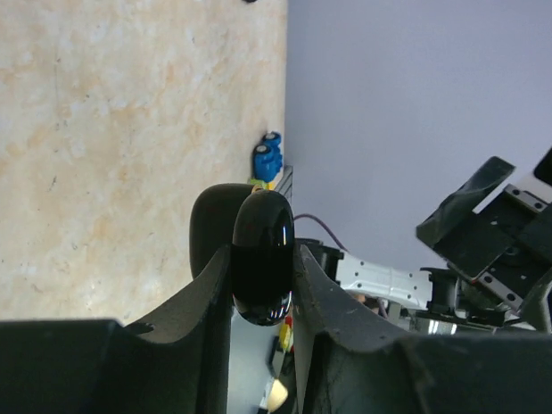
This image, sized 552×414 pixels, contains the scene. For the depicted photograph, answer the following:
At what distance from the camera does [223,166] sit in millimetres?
521

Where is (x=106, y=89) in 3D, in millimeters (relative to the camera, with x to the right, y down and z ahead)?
(-126, -88, 282)

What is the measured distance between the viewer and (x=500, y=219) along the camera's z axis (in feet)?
1.10

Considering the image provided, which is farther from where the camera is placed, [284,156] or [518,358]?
[284,156]

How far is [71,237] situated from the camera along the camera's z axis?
0.886 ft

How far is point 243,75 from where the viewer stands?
0.55 metres

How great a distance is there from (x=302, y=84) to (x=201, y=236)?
27.78 inches

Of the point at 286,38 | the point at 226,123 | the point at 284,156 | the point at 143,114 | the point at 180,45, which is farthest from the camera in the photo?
the point at 284,156

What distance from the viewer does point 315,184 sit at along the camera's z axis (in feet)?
3.00

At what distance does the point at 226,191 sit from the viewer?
162 mm

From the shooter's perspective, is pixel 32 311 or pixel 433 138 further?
pixel 433 138

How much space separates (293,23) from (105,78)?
569mm

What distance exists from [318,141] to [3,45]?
706 millimetres

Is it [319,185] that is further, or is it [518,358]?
[319,185]

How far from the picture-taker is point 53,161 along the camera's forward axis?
24.4 centimetres

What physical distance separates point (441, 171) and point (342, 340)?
82.7cm

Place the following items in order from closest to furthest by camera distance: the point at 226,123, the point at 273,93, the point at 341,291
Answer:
the point at 341,291, the point at 226,123, the point at 273,93

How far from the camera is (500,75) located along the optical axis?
0.70 meters

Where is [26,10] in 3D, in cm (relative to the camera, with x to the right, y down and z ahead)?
(-14.1, -11.1, 21.0)

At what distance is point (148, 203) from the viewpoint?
1.177 feet

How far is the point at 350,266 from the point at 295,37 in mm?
465

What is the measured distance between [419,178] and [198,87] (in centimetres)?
57.4

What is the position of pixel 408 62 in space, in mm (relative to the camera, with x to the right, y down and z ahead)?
(251, -274, 734)
